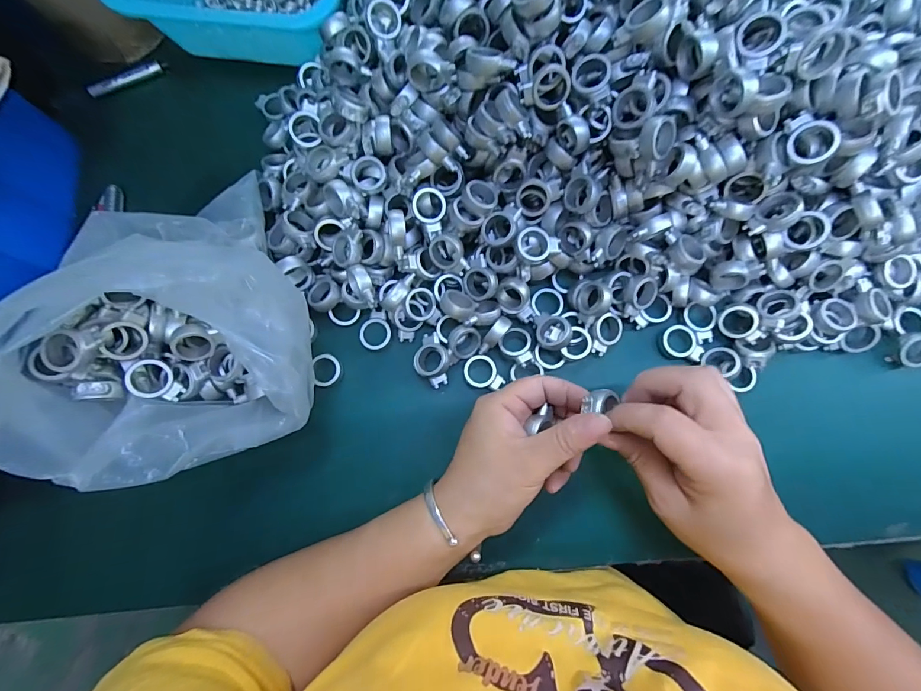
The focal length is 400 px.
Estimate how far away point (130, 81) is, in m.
0.364
